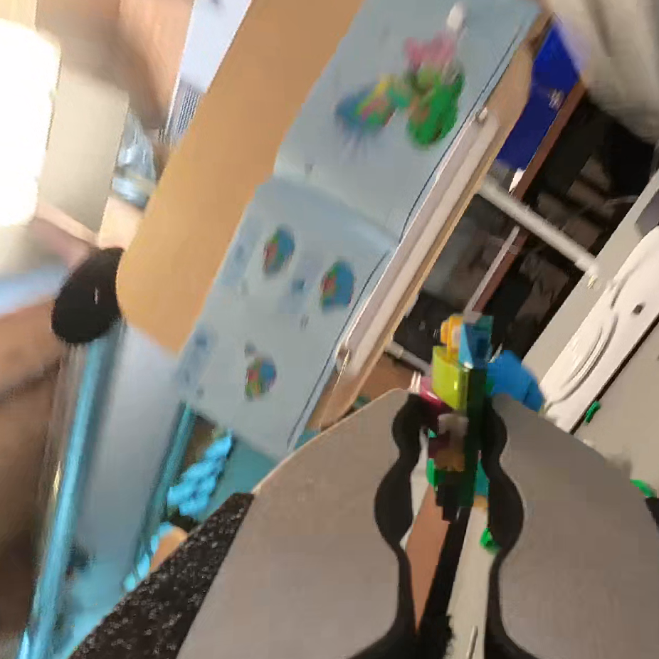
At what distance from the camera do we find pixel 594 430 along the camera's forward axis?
333 mm

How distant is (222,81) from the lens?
53.3cm

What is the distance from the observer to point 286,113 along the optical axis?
50.4 centimetres

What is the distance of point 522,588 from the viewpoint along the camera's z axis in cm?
6.9

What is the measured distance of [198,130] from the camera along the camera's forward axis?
0.54 metres

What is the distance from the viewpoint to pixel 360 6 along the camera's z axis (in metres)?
0.49

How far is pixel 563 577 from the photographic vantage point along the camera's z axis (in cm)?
6.9

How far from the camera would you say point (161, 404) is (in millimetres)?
5036

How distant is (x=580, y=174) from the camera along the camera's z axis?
5.681ft

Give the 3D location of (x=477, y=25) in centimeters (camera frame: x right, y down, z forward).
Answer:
(11.5, -21.1, 45.1)
